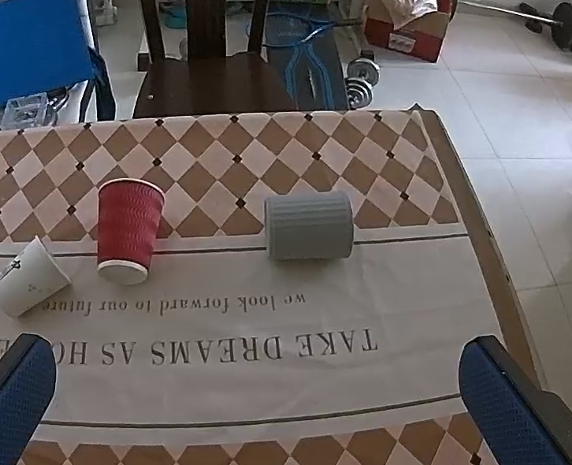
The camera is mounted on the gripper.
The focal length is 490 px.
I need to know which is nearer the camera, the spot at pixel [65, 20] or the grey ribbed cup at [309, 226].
Pretty sure it's the grey ribbed cup at [309, 226].
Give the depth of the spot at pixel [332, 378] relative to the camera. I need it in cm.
It's roughly 54.7 cm from the lens.
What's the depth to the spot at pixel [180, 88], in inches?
Maybe 52.3 in.
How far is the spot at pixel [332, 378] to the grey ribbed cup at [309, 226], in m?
approx 0.182 m
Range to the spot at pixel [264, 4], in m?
Maybe 1.319 m.
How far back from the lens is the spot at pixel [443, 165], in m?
That's 0.760 m.
